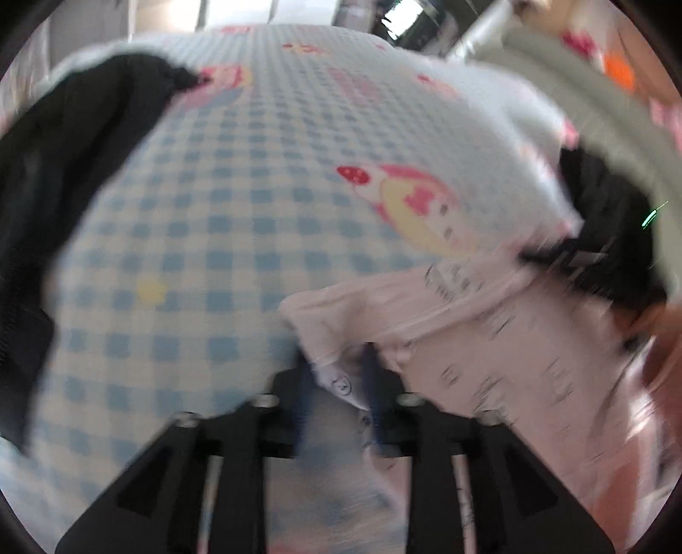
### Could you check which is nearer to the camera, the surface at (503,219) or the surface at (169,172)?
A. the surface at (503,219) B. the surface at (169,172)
B

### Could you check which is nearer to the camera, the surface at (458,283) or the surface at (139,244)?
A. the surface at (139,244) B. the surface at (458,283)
A

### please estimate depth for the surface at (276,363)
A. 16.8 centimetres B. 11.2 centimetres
B

